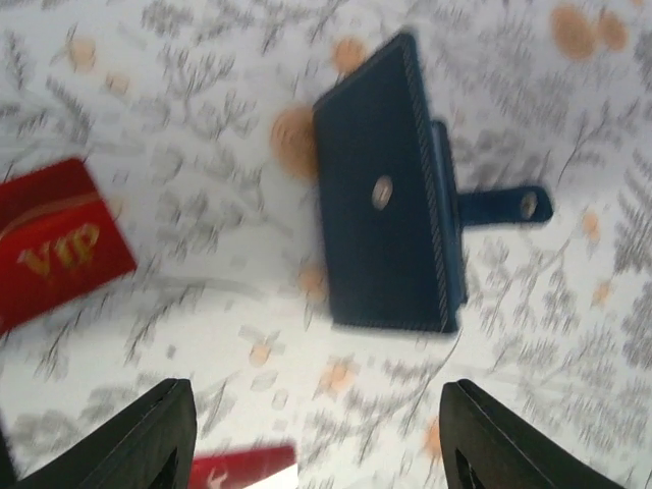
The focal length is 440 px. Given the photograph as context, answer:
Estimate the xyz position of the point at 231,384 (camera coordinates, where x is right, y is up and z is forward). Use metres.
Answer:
(-0.041, -0.061, 0.191)

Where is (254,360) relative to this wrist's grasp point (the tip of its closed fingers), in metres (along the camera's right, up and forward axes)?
(-0.031, -0.017, 0.101)

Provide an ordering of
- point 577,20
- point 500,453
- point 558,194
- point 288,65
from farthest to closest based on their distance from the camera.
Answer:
1. point 577,20
2. point 558,194
3. point 288,65
4. point 500,453

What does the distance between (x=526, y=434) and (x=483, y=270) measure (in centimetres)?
19.2

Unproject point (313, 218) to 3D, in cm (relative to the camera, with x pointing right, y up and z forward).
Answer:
(-0.6, 1.3, 21.4)

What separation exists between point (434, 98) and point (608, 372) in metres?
0.200

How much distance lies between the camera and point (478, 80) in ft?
0.867

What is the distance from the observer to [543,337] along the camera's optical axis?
261 millimetres

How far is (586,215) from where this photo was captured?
11.25 inches

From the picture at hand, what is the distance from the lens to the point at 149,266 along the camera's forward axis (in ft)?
0.602

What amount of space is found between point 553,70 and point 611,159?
7.2 cm

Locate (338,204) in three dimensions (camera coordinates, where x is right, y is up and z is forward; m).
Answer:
(0.005, 0.018, 0.194)

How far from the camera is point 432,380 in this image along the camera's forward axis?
0.752 feet

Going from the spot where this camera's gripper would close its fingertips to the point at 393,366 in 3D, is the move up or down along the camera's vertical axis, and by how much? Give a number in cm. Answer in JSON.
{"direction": "down", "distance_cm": 2.7}

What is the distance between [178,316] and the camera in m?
0.186

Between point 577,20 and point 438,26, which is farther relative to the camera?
point 577,20

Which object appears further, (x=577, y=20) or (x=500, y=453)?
(x=577, y=20)

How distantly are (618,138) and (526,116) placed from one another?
0.083 metres

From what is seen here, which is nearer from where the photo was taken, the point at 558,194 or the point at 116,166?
the point at 116,166

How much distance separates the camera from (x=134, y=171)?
0.608 ft

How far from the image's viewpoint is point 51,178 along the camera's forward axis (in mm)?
173

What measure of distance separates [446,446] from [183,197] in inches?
5.82

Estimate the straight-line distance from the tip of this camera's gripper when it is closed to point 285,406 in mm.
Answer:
112

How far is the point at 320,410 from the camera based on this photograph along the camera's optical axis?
205mm

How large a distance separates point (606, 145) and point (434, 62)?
0.140 m

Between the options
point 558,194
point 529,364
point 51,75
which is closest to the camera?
point 51,75

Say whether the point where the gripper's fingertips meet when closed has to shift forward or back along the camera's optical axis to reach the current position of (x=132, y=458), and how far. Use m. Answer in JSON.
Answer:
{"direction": "back", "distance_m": 0.032}
